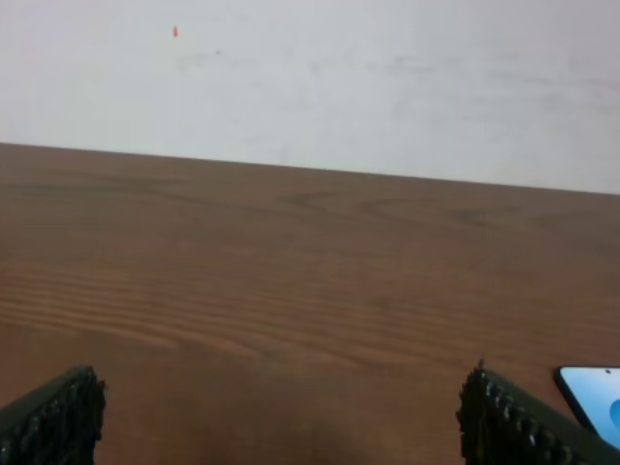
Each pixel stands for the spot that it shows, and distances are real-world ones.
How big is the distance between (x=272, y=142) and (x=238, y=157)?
0.054 m

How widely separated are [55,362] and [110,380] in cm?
4.5

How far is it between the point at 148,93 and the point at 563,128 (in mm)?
536

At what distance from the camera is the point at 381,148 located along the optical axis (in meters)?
0.596

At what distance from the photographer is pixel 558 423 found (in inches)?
2.78

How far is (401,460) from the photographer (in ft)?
0.848

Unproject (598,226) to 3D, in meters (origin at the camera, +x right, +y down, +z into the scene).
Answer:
(0.339, -0.007, 0.534)

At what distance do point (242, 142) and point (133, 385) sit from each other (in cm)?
38.8

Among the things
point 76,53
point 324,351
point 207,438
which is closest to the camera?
point 207,438

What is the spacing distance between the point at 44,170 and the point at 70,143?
7.9cm

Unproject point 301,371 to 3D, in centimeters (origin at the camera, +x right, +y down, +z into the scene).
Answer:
(-0.7, 9.7, 30.8)

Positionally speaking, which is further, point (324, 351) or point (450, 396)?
point (324, 351)

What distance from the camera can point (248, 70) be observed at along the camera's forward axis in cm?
55.2

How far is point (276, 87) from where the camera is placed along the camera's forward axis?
0.562m

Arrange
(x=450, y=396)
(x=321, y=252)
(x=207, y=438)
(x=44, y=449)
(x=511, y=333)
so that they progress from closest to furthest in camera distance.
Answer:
(x=44, y=449) → (x=207, y=438) → (x=450, y=396) → (x=511, y=333) → (x=321, y=252)

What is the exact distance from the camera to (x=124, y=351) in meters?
0.309

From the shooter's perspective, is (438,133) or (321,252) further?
(438,133)

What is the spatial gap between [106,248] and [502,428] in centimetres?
40.8

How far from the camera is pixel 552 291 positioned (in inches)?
16.31

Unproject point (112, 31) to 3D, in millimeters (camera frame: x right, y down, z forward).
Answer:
(-247, -250, 536)

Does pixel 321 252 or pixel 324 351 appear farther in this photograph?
pixel 321 252

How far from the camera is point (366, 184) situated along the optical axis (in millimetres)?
585

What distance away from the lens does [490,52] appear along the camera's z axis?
1.737 ft
